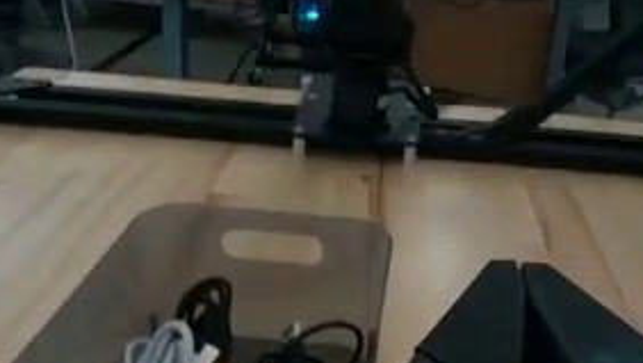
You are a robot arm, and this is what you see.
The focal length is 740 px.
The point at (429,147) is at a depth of seventy-five centimetres.
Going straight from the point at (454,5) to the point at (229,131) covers one hundred seventy-seven centimetres.
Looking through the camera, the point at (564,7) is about two hundred thirty-three centimetres away.
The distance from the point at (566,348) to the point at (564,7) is two hundred forty-six centimetres.
